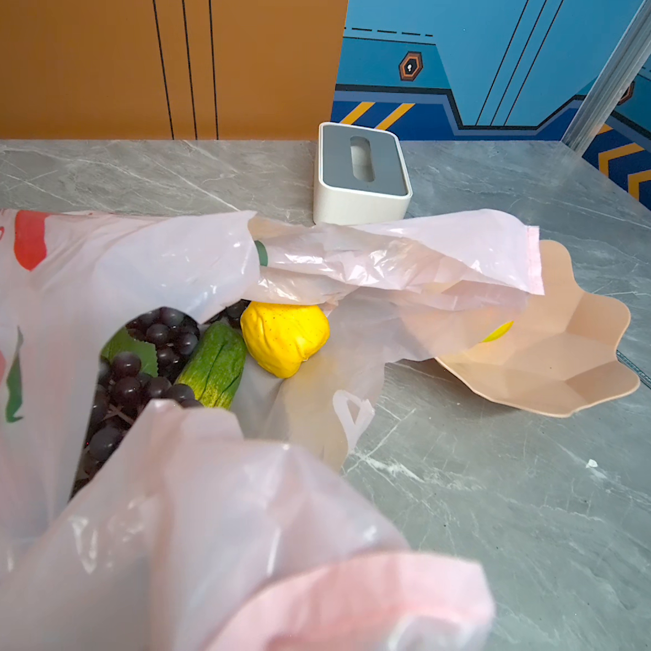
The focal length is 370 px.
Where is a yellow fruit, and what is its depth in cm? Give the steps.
Pixel: (285, 330)
Edges: (253, 357), (305, 306)
Size in the image = √((305 - 253)² + (357 - 306)²) = 73 px
True size ≈ 5.5 cm
Distance = focal length × true size / size in the image = 370 × 5.5 / 73 = 27.9 cm
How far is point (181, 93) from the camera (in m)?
0.58
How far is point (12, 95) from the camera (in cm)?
51.5
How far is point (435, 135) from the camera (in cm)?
76.6
